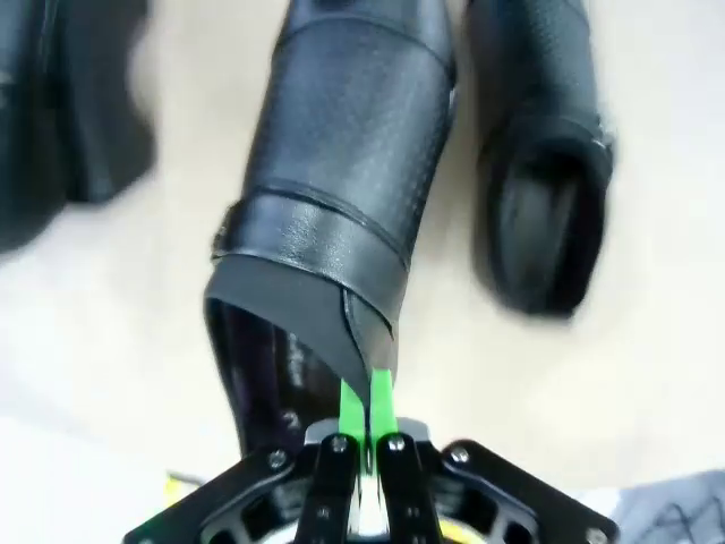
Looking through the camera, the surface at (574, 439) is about 36.3 cm away.
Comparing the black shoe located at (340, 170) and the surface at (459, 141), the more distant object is the surface at (459, 141).
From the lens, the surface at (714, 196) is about 24.7 cm away.
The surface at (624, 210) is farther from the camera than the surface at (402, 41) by 10.4 cm.
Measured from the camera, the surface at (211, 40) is 23.9 cm away.
